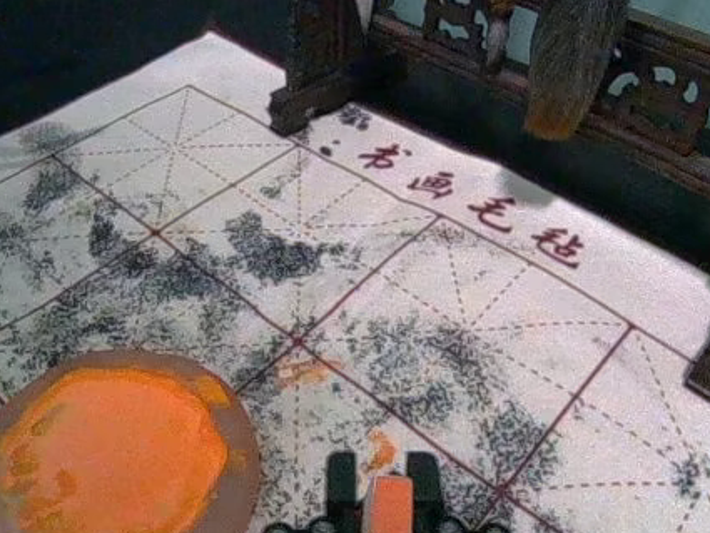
> Work out whether the block located at [391, 517] or the ink dish located at [111, 490] is the more distant one. Reply in plain English.
Of the pair the block located at [391, 517] and the ink dish located at [111, 490], the one farther out is the ink dish.
> Which of the point at [306, 299] and the point at [226, 485] is at the greater distance from the camera? Reply in plain English.
Between the point at [306, 299] and the point at [226, 485], the more distant from the lens is the point at [306, 299].
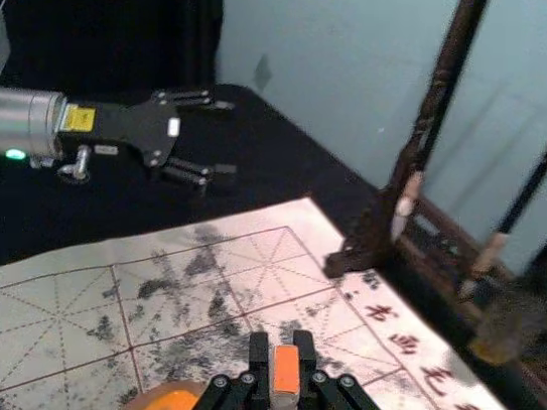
> Work out whether the point at [264, 205] or the block located at [286, 371] is the more distant one. Reply in plain English.
Of the pair the point at [264, 205] and the block located at [286, 371], the one farther out is the point at [264, 205].
> Which of the point at [47, 2] and the point at [463, 248] is at the greater distance from the camera? Reply in plain English.
Between the point at [47, 2] and the point at [463, 248], the more distant from the lens is the point at [47, 2].
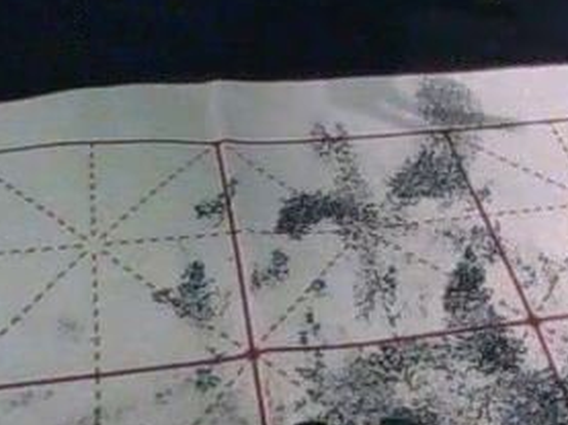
> Work out whether the point at [314, 417] or the point at [173, 74] is the more distant one. Reply in plain English.
Of the pair the point at [314, 417] and the point at [173, 74], the one farther out is the point at [173, 74].
> Which of the point at [261, 52] and the point at [42, 142] is at the greater distance from the camera? Reply in plain English.
Between the point at [261, 52] and the point at [42, 142], the more distant from the lens is the point at [261, 52].
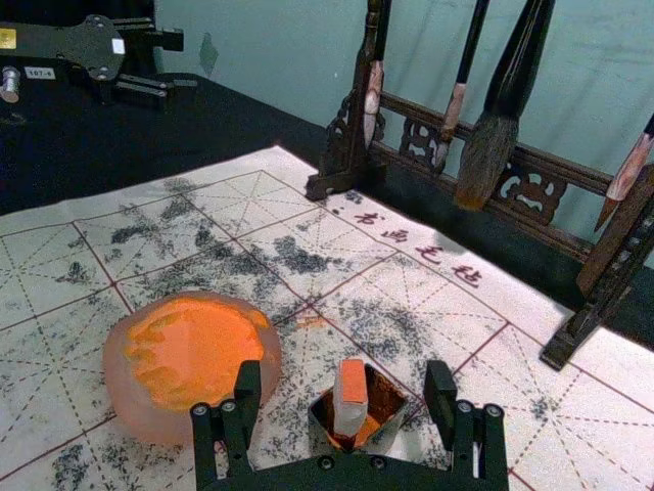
> Work out whether the dark square holder located at [384, 394] or the point at [275, 97] is the more distant one. Reply in plain English.
Of the pair the dark square holder located at [384, 394] and the point at [275, 97], the one farther out is the point at [275, 97].
> Which of the whitish block located at [353, 410] and the point at [474, 118] is at the greater distance from the camera? Reply in plain English.
Between the whitish block located at [353, 410] and the point at [474, 118], the more distant from the lens is the point at [474, 118].
